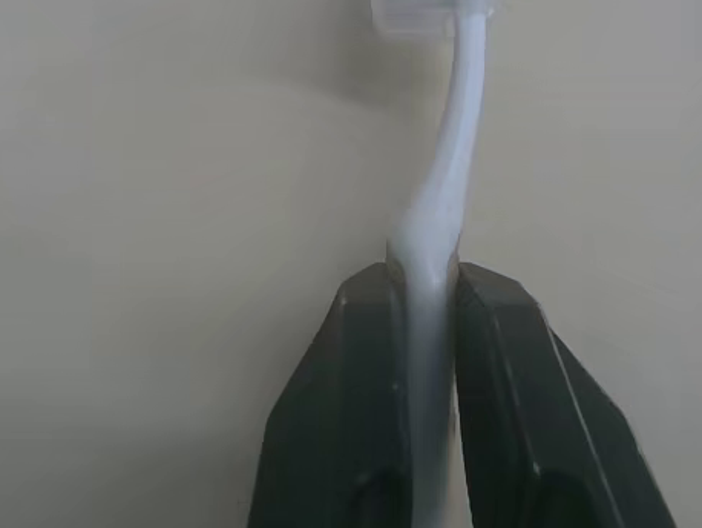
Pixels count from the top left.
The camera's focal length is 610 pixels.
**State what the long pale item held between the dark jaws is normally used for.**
It looks like a toothbrush, which is normally used for cleaning teeth.

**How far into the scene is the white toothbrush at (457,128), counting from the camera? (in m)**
It's roughly 0.099 m from the lens.

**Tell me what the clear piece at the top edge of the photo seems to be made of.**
It seems to be made of transparent plastic.

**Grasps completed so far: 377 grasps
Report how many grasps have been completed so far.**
377 grasps

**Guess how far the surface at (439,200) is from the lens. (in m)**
Approximately 0.091 m.

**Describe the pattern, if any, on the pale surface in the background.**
Plain, with no distinct pattern

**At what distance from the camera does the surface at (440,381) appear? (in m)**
0.084 m from the camera.

